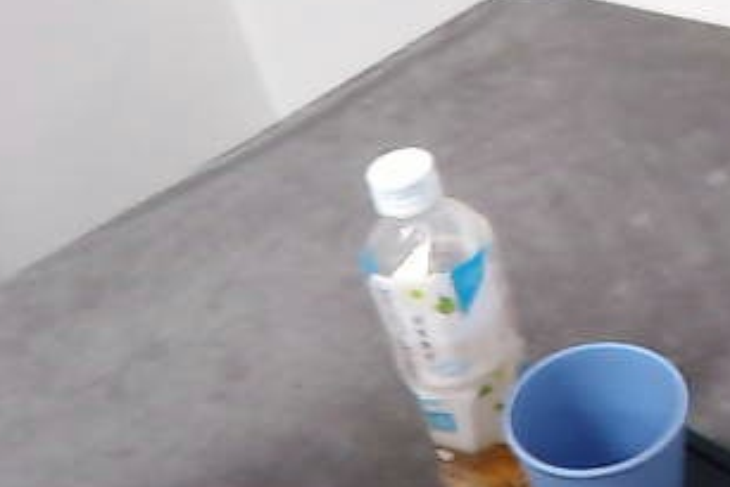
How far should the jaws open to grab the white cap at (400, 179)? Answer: around 0.030 m
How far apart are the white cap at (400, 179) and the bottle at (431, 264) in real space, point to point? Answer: around 0.041 m
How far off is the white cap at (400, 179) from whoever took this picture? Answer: around 0.464 m
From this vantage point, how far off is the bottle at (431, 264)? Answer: around 0.478 m
